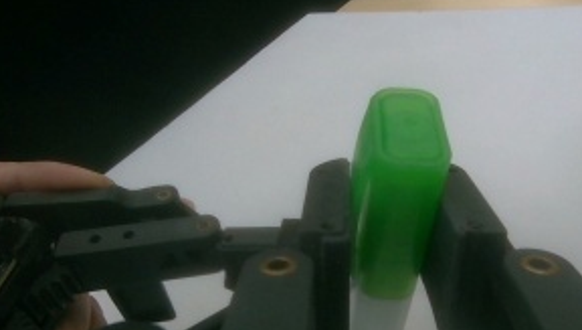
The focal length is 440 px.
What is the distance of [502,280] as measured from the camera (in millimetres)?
67

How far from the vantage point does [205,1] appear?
2.973ft

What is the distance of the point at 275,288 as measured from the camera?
0.211ft

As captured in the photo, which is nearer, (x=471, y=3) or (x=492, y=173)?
(x=492, y=173)

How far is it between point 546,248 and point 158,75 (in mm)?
771

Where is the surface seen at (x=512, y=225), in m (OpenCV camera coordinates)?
(0.114, 0.031, 0.214)

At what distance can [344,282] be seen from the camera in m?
0.074

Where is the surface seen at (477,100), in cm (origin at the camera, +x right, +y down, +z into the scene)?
(13.3, -4.6, 29.9)

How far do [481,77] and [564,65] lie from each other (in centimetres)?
5.6

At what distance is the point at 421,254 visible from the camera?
0.287ft

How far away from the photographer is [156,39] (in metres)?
0.838

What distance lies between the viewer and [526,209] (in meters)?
0.217

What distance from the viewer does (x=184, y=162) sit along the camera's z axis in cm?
43.4

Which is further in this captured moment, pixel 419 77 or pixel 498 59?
pixel 419 77

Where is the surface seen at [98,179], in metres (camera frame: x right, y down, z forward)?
(-0.069, 0.005, 0.167)

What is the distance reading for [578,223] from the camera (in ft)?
0.647

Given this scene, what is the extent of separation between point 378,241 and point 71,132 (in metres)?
0.771

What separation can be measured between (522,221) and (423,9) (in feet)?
1.151

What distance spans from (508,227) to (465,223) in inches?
6.47

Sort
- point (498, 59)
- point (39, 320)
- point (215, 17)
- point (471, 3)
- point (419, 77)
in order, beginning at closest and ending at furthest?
point (39, 320), point (498, 59), point (419, 77), point (471, 3), point (215, 17)

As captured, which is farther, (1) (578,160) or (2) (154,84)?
(2) (154,84)

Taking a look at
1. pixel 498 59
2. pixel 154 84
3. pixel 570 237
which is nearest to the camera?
pixel 570 237

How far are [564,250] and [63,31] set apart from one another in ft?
2.504
